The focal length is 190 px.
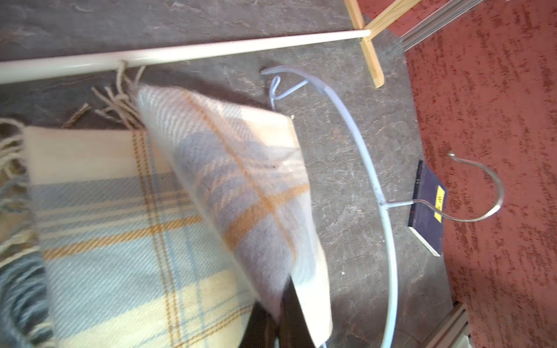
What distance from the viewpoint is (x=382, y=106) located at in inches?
18.21

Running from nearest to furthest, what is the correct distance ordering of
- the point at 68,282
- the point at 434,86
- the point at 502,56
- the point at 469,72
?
the point at 68,282
the point at 502,56
the point at 469,72
the point at 434,86

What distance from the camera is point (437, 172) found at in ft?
1.863

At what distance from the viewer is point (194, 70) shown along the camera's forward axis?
23.7cm

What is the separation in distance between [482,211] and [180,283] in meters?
0.689

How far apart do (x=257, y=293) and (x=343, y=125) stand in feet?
1.152

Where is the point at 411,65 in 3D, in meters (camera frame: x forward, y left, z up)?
(0.617, -0.430, 0.317)

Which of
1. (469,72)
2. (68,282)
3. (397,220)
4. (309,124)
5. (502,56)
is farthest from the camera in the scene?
(469,72)

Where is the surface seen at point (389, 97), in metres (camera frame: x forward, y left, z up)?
(0.487, -0.283, 0.176)

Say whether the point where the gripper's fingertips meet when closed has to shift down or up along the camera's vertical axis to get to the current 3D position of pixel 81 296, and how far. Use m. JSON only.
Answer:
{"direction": "down", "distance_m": 0.019}

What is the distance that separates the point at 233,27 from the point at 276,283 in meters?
0.312

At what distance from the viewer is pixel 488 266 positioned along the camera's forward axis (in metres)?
0.487

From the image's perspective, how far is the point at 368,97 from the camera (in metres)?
0.437

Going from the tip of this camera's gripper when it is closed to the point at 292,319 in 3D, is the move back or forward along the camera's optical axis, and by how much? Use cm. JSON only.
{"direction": "back", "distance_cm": 2.8}

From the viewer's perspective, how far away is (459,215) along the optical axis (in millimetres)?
531

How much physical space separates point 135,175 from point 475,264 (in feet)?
2.474

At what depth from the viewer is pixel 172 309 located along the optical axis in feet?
0.458

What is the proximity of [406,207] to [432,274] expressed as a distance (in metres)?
0.174

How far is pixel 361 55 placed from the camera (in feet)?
1.464

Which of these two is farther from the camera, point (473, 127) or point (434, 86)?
point (434, 86)

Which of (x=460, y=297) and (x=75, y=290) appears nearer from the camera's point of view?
(x=75, y=290)

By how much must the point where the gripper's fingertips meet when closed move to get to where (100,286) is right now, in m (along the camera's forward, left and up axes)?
(0.026, 0.108, -0.016)

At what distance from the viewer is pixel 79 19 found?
186 mm

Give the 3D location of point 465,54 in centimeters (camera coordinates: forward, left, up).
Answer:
(51.0, -49.7, 28.9)

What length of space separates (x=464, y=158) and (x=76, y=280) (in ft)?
2.445

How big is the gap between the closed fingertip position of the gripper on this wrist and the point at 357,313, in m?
0.309

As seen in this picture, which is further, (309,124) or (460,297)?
(460,297)
